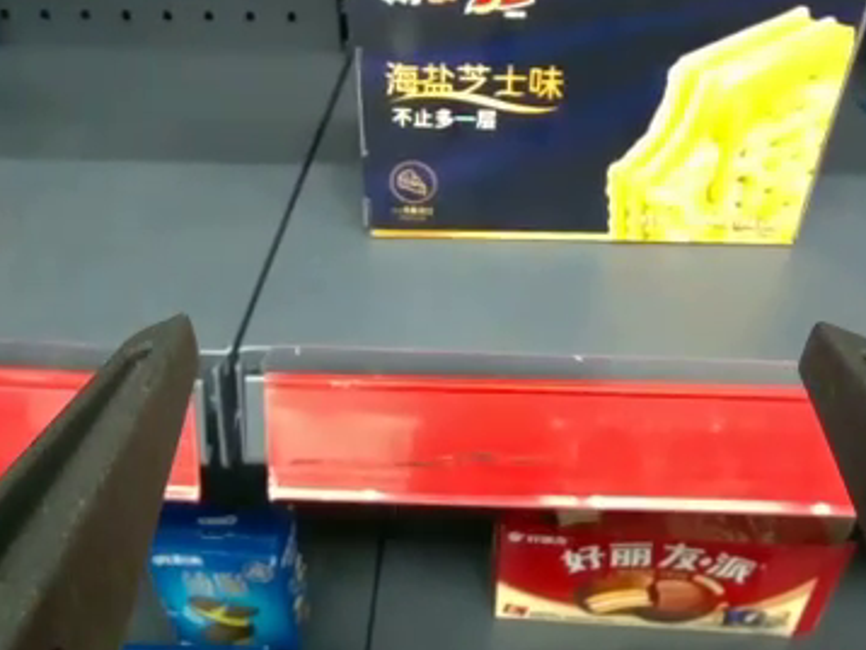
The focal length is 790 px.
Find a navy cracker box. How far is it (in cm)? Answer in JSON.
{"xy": [601, 76], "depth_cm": 28.9}
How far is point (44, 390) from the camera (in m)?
0.260
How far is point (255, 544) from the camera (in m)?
0.551
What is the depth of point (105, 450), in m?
0.094
